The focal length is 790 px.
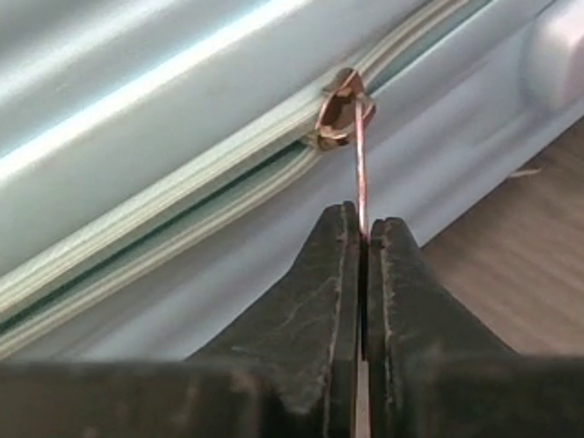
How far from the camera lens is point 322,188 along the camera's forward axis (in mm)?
174

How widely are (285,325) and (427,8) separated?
0.089 m

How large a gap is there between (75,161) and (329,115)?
50mm

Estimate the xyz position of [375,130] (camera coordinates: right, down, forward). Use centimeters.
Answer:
(1.8, -1.9, 17.1)

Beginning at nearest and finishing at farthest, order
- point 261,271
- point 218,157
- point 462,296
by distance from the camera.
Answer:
point 218,157 → point 261,271 → point 462,296

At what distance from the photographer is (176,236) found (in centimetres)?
15.5

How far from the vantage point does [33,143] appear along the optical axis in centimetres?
13.0

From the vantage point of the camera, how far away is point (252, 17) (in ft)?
0.448

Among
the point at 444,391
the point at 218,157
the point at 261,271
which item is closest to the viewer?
the point at 444,391

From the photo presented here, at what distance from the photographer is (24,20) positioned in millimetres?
121

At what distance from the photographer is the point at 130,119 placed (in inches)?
5.30

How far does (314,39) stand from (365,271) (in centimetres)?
5.1

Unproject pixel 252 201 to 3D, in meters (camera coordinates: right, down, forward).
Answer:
(-0.007, -0.004, 0.159)

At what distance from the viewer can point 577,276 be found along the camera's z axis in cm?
24.5

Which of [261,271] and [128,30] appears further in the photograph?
[261,271]

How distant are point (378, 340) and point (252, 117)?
0.236 feet

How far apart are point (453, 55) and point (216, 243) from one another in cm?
6.5

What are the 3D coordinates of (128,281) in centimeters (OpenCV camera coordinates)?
(-3.0, 1.2, 15.6)

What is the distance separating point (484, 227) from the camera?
0.856 ft

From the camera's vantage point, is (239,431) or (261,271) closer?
(239,431)

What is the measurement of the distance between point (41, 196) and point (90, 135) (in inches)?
0.52

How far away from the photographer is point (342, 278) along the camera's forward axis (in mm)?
108

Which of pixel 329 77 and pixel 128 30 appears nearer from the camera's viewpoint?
pixel 128 30
